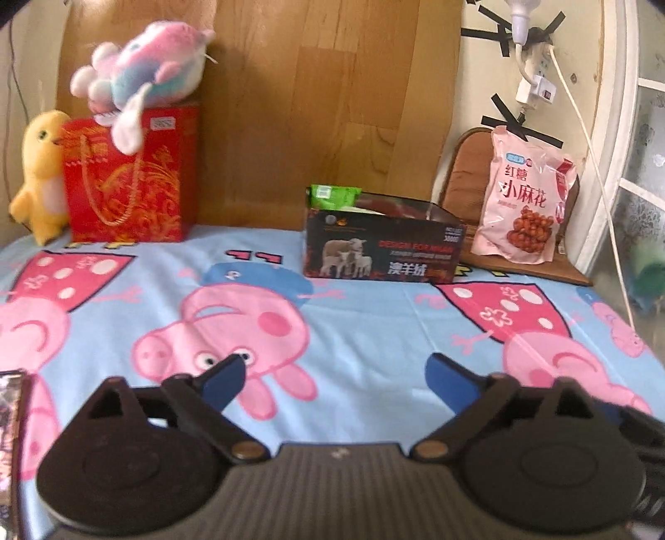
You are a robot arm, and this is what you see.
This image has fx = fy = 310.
- Which is farther away in this picture, the snack bag at (524, 200) or the bed sheet at (366, 324)?
- The snack bag.
- Say whether the small packet at (335, 196) sits closer to the lens than the brown cushion at (461, 175) does. Return a boolean.
- True
- Work out how far the spot at pixel (174, 353) is from the camera's viewpoint.
- 0.220 m.
- Distance from camera to the plush fish at (146, 71): does it exceed 0.6 m? Return a boolean.
- False
- Give an estimate of the distance between the spot at pixel (319, 103) and the gift bag at (129, 179).
- 0.298 m.
- How far off is the black box at (380, 245) from whoever took this picture?
- 0.349 m.
- How far from the camera would you say the gift bag at (129, 179) is?
- 0.326 m.
- Please report the distance between the lens and the spot at pixel (336, 437).
- 0.186 m.
